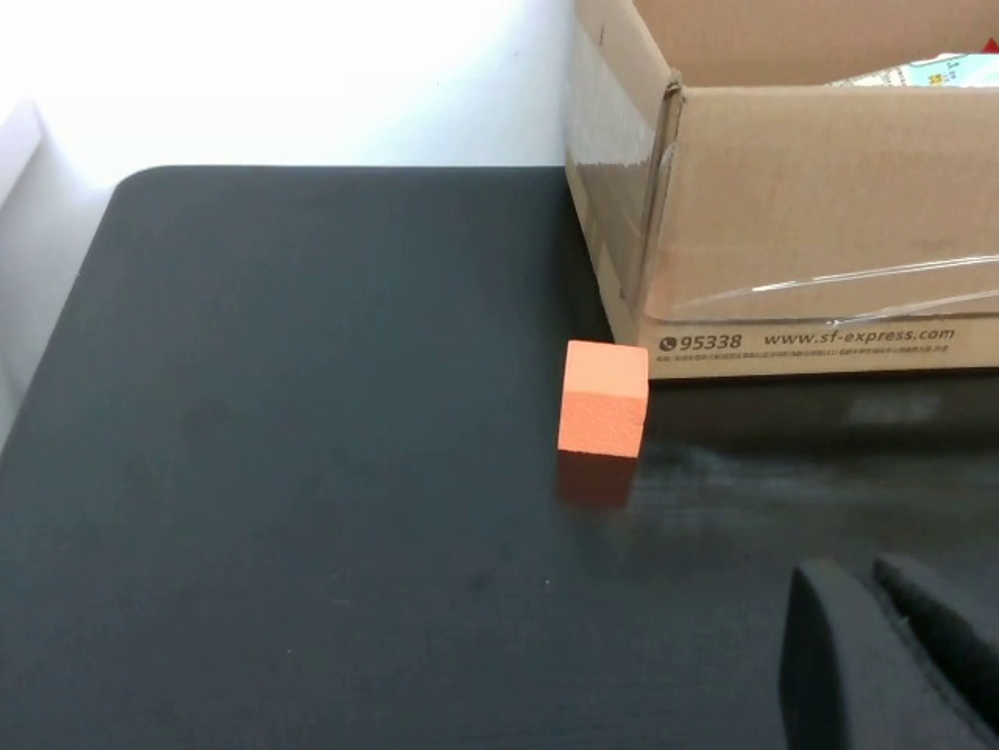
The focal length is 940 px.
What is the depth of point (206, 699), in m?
0.330
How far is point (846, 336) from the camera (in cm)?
45.3
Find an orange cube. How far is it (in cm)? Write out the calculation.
Pixel: (606, 396)
Edges: (598, 455), (610, 343)
Size in pixels = sqrt((610 - 598)**2 + (455 - 343)**2) = 113 px
Actual size ~ 5.1 cm
Distance from the camera = focal length * actual size / size in pixels = 940 * 5.1 / 113 = 42.4 cm
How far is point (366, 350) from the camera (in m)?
0.482
